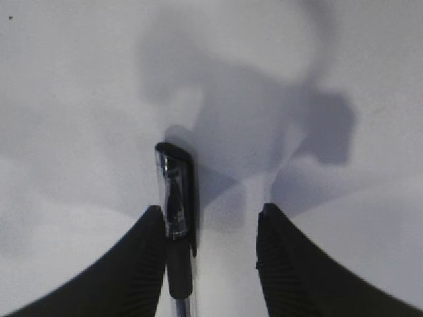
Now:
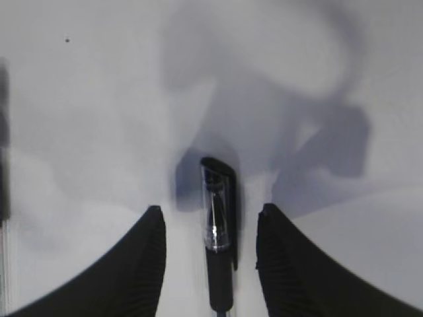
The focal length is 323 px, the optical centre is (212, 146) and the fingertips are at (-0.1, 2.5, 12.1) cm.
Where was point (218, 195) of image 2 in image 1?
[174, 181]
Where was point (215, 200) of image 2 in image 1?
[171, 186]
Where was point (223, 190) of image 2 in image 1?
[180, 176]
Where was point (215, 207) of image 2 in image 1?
[171, 193]
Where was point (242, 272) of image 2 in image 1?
[202, 258]
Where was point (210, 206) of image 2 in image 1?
[167, 193]
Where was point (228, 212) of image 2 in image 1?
[185, 198]
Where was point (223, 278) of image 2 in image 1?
[182, 265]
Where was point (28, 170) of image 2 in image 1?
out of view
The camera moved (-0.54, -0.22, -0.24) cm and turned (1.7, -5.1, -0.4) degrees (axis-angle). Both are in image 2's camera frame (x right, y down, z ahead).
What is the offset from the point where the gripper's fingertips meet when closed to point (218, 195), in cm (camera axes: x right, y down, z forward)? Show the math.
In image 1: (174, 181)
Lens distortion: small
With the camera's turn undone = (174, 181) rotated by (-1.7, 5.1, 0.4) degrees = (203, 190)
Shift in x = 203 − 218 = -15 px
Pixels from centre = 203 − 212 = -9 px
Depth = (focal length × move right − pixels from centre × move ahead) ÷ shift = (323 × (-0.54) − (-9) × (-0.24)) ÷ (-15) = (-174.42 − 2.16) ÷ (-15) = -176.58 ÷ (-15) = 11.8 cm
Right of the camera = (x − centre x) × depth ÷ focal length = (218 − 212) × 11.8 ÷ 323 = 0.2 cm
Down from the camera = (y − centre y) × depth ÷ focal length = (195 − 146) × 11.8 ÷ 323 = 1.8 cm
Offset = (right, down, depth) − fingertips = (0.2, 1.8, 11.8) − (-0.1, 2.5, 12.1) = (0.3, -0.7, -0.3) cm
Is that point where the fingertips would close? yes
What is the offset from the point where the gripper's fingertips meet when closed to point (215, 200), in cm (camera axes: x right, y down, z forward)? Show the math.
In image 1: (171, 186)
Lens distortion: small
With the camera's turn undone = (171, 186) rotated by (-1.7, 5.1, 0.4) degrees = (200, 195)
Shift in x = 200 − 215 = -15 px
Pixels from centre = 200 − 212 = -12 px
Depth = (focal length × move right − pixels from centre × move ahead) ÷ shift = (323 × (-0.54) − (-12) × (-0.24)) ÷ (-15) = (-174.42 − 2.88) ÷ (-15) = -177.3 ÷ (-15) = 11.8 cm
Right of the camera = (x − centre x) × depth ÷ focal length = (215 − 212) × 11.8 ÷ 323 = 0.1 cm
Down from the camera = (y − centre y) × depth ÷ focal length = (200 − 146) × 11.8 ÷ 323 = 2.0 cm
Offset = (right, down, depth) − fingertips = (0.1, 2.0, 11.8) − (-0.1, 2.5, 12.1) = (0.2, -0.5, -0.3) cm
Is that point where the fingertips would close? yes
